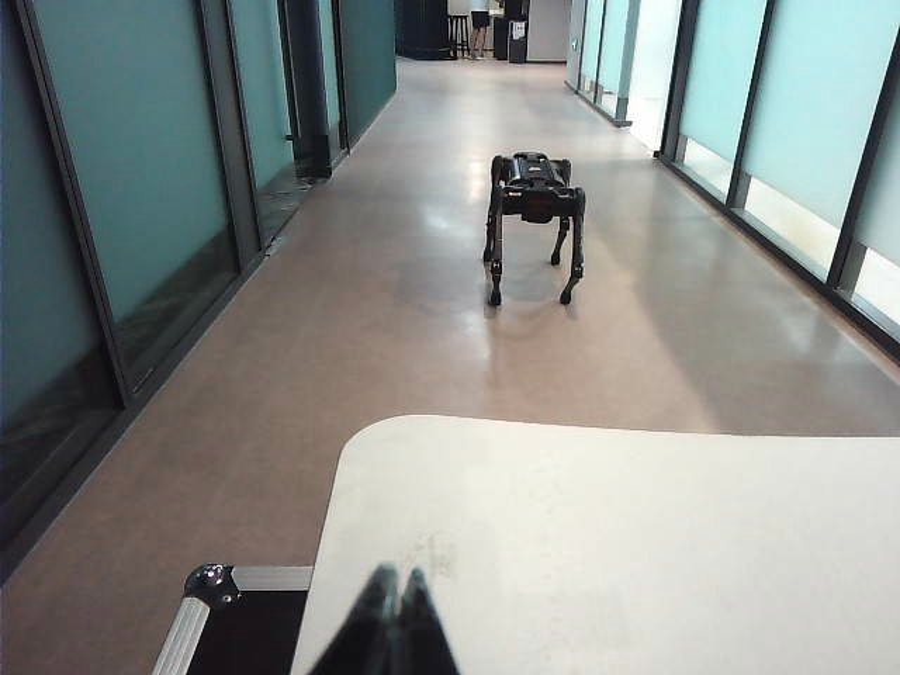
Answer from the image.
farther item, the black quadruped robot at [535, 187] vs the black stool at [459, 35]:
The black stool.
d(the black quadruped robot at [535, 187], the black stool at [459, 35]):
6.24 meters.
